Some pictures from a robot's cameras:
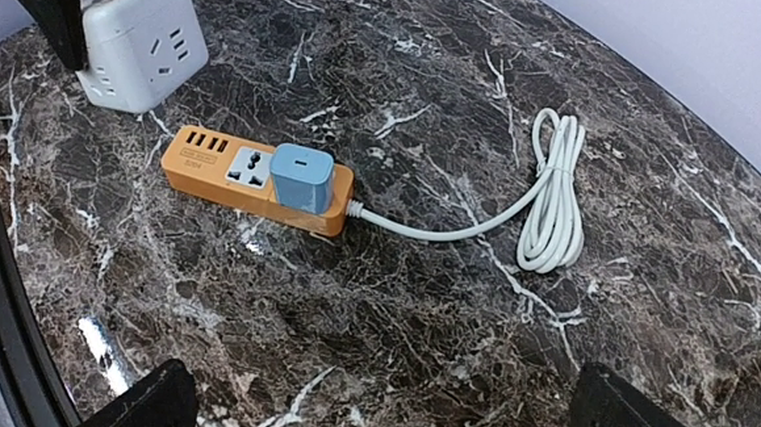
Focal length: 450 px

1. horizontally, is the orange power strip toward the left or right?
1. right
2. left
2
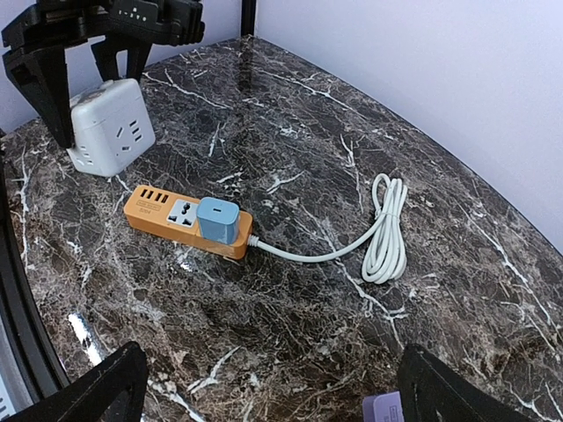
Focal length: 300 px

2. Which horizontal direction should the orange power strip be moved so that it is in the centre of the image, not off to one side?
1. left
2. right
2
